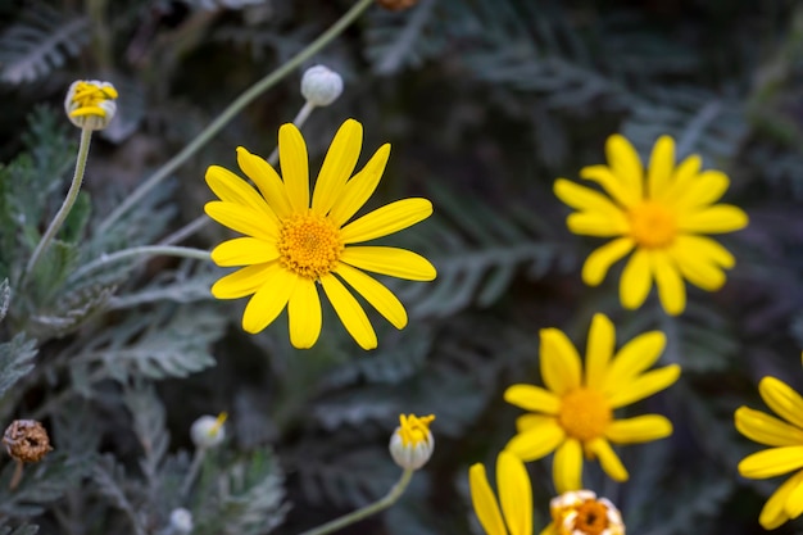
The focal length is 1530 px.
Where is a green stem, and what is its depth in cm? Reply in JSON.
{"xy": [66, 204], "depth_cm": 28.9}
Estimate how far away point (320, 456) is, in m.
0.420
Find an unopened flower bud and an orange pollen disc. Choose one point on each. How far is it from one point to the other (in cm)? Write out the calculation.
Unopened flower bud: pixel (412, 441), depth ~ 31.0 cm
Orange pollen disc: pixel (309, 245), depth ~ 30.8 cm
Difference across the image ~ 4.5 cm
Depth difference = 31.0 - 30.8 = 0.2 cm
Total distance = sqrt(difference across the image**2 + depth difference**2) = sqrt(4.5**2 + 0.2**2) = 4.5 cm
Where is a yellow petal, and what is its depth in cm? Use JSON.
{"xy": [338, 166], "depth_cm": 30.9}
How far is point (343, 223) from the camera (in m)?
0.318
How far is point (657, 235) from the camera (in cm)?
38.9
